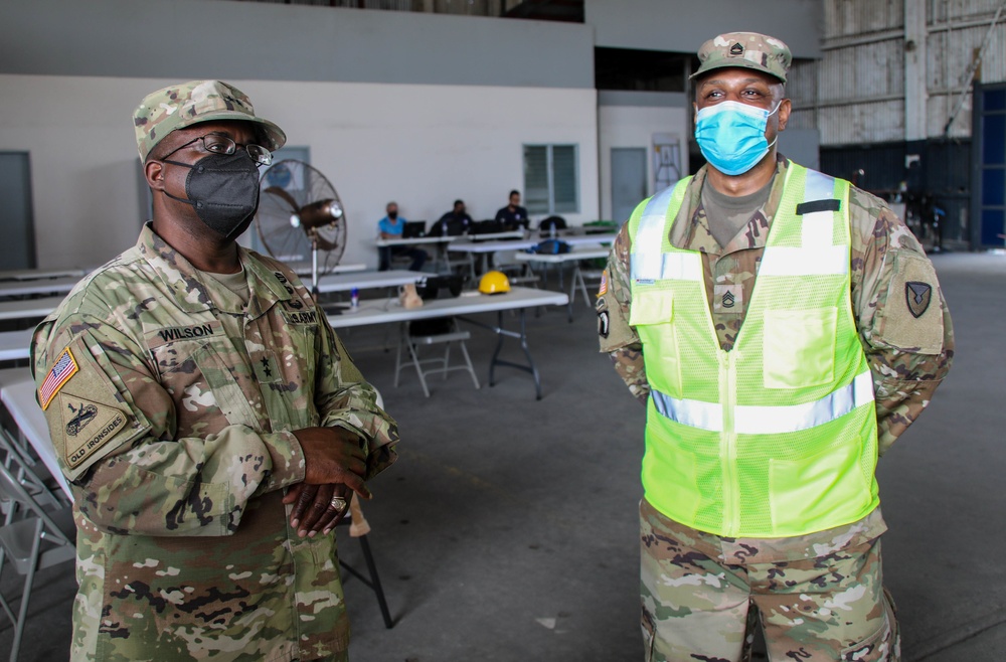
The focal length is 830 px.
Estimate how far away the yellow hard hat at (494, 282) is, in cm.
623.4
